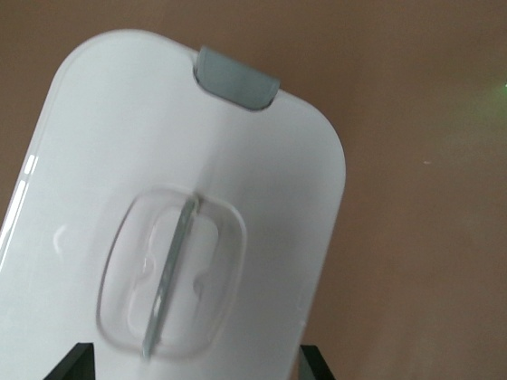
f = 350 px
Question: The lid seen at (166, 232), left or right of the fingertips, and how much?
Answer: Close to 1.2 in to the left.

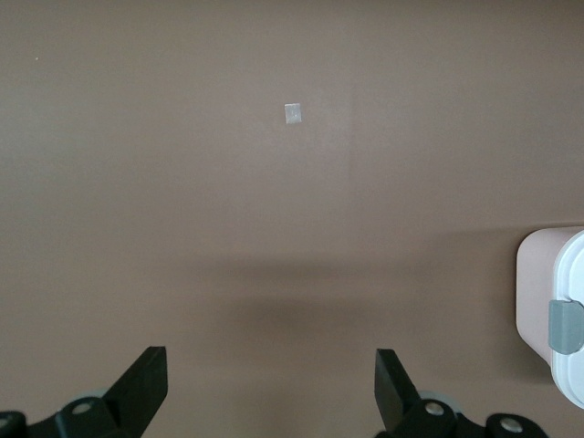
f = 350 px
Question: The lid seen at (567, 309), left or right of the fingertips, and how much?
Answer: Close to 13.3 in to the right.

